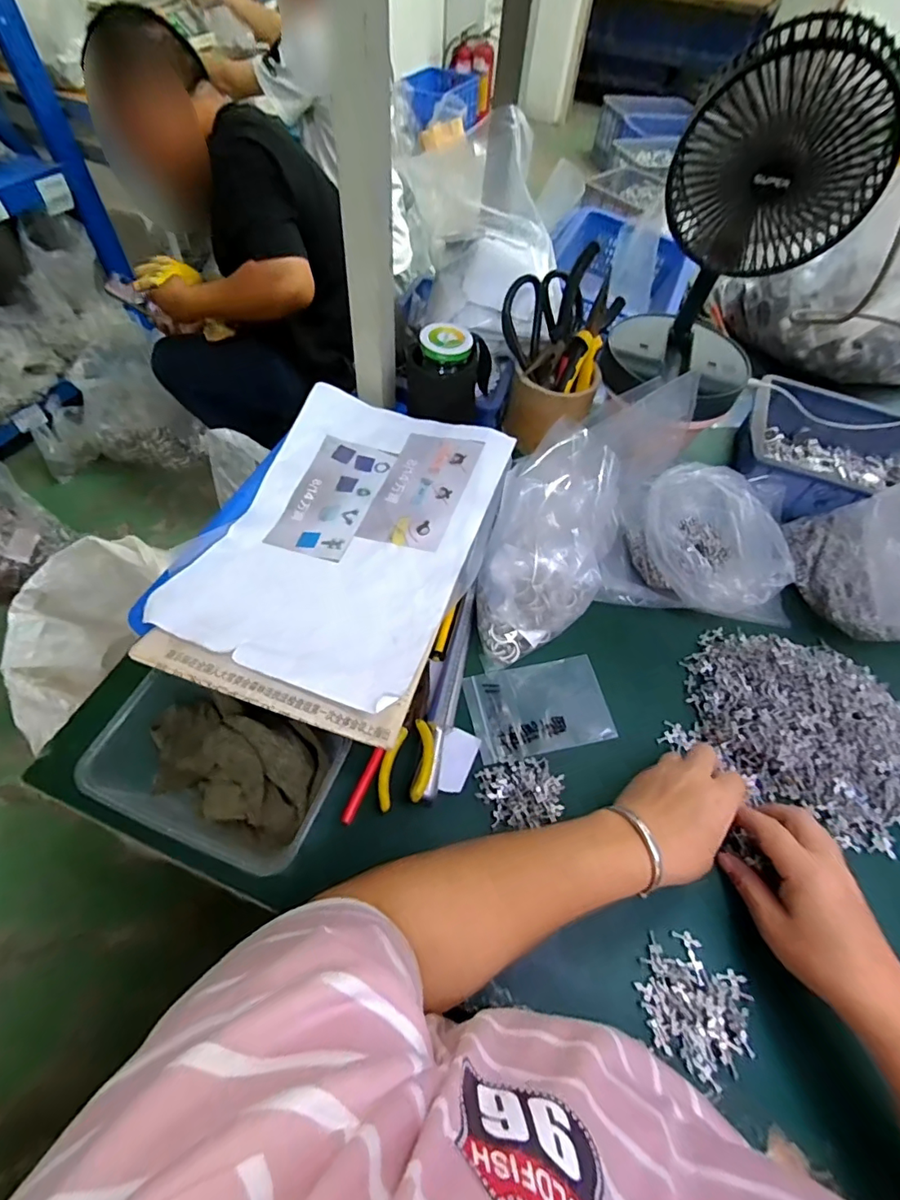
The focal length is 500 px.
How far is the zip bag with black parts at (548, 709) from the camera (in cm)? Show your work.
Endpoints: (472, 722), (604, 696)
True size ≈ 12.1 cm
Size in the image = √((604 - 472)² + (722 - 696)²) = 135 px
Distance = focal length · true size / size in the image = 500 · 12.1 / 135 = 44.8 cm
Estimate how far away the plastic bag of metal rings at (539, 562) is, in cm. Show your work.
Endpoints: (581, 425), (513, 664)
True size ≈ 22.3 cm
Size in the image = √((581 - 513)² + (664 - 425)²) = 248 px
Distance = focal length · true size / size in the image = 500 · 22.3 / 248 = 45.0 cm
